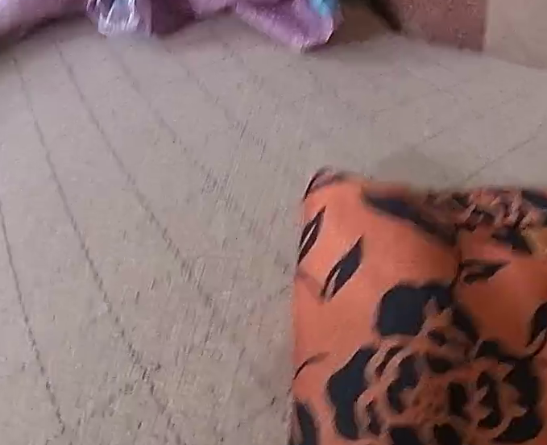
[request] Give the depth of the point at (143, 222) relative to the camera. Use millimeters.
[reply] I'd say 214 millimeters.
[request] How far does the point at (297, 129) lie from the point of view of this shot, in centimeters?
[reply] Maybe 26.4 centimeters.
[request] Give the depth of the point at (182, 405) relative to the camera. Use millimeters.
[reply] About 149 millimeters.
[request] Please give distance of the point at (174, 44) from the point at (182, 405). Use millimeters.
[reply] My estimate is 283 millimeters.
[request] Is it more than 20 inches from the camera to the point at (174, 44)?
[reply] no
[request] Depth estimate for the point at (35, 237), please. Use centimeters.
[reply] 21.2 centimeters.
